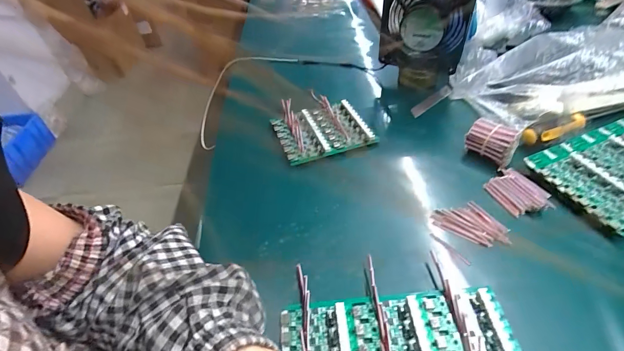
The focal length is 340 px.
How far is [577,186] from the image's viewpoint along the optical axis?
0.365 meters

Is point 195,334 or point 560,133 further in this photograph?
point 560,133

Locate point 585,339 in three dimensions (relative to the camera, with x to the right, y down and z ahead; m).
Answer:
(0.218, 0.131, 0.273)

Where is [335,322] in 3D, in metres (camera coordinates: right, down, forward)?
(0.020, 0.125, 0.292)

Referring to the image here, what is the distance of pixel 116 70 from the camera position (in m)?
2.140

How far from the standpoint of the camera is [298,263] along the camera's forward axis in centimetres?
33.7

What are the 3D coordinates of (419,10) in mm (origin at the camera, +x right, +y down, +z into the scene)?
(145, -223, 462)

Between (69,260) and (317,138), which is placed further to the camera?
(317,138)

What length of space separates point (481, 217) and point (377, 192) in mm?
112

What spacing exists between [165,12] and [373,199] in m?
2.195

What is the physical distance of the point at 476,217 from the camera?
0.359 m

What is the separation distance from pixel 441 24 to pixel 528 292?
0.354 m

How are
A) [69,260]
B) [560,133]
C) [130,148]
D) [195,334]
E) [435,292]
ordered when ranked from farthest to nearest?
[130,148], [560,133], [435,292], [69,260], [195,334]

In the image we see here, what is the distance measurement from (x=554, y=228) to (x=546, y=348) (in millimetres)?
127

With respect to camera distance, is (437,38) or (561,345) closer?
(561,345)

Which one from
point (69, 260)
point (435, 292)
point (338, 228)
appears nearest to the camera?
point (69, 260)

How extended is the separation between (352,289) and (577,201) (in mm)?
252

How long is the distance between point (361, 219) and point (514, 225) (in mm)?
156

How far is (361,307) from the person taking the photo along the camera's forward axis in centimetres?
30.2

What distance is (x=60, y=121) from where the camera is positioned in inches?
67.09

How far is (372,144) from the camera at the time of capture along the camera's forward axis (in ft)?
1.475

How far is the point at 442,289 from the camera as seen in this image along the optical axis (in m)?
0.308

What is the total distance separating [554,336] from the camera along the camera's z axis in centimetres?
27.5
